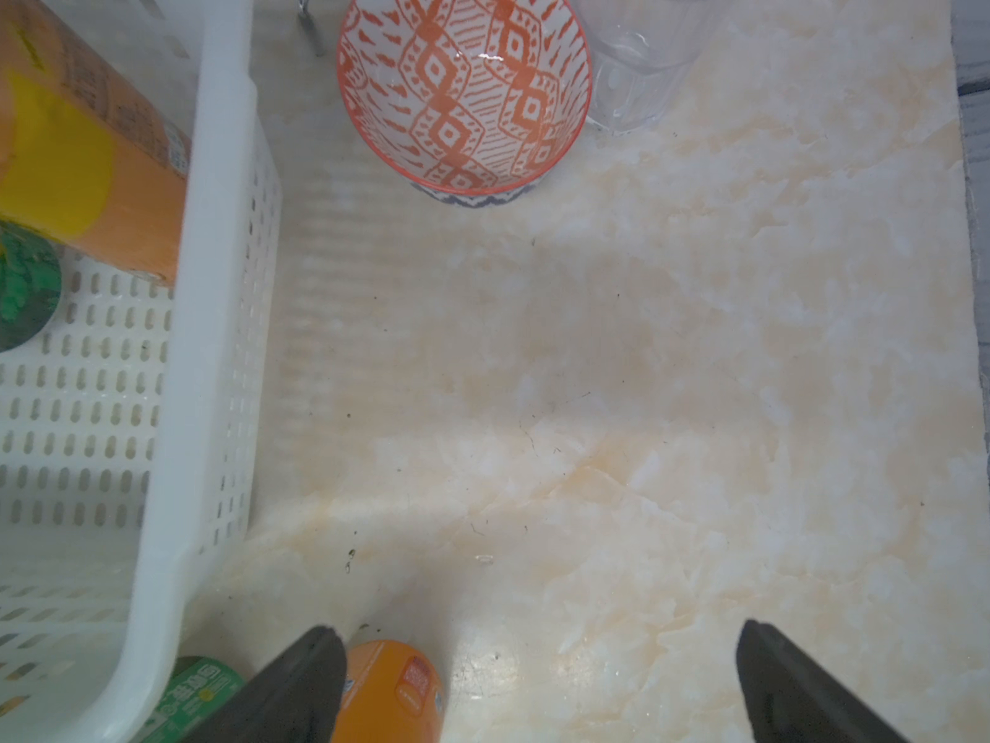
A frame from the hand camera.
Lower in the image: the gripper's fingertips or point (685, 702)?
Point (685, 702).
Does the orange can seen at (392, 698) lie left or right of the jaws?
Left.
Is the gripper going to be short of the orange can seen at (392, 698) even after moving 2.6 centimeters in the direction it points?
Yes.
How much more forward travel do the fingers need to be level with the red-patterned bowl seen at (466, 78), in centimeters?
21.6 centimeters.
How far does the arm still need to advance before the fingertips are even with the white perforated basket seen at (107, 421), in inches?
4.6 inches.
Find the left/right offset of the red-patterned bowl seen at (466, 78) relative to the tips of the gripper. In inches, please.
Left 1.8 inches.
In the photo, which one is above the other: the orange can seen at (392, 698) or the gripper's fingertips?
The gripper's fingertips.
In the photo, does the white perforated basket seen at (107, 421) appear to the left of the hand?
Yes.
